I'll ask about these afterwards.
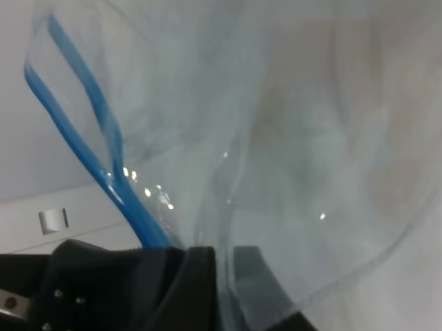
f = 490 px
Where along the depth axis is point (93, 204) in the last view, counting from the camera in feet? about 5.1 ft
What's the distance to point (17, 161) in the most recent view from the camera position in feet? about 3.0 ft
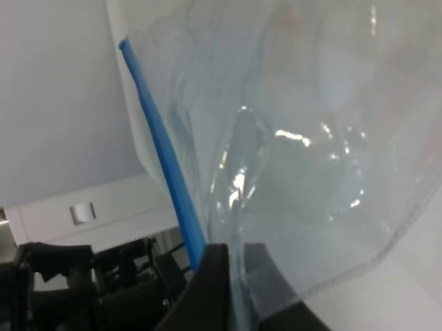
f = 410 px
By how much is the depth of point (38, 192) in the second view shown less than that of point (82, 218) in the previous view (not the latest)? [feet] 2.0 ft
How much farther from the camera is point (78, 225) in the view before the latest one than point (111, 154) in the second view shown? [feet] 2.1 ft
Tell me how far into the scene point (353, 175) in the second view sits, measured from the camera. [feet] about 0.8 ft
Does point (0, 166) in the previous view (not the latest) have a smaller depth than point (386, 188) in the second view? no
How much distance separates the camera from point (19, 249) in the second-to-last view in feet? about 5.2 ft
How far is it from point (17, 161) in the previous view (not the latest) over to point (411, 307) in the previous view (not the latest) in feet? about 2.7 ft
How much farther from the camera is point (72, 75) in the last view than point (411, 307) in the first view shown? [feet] 1.9 ft
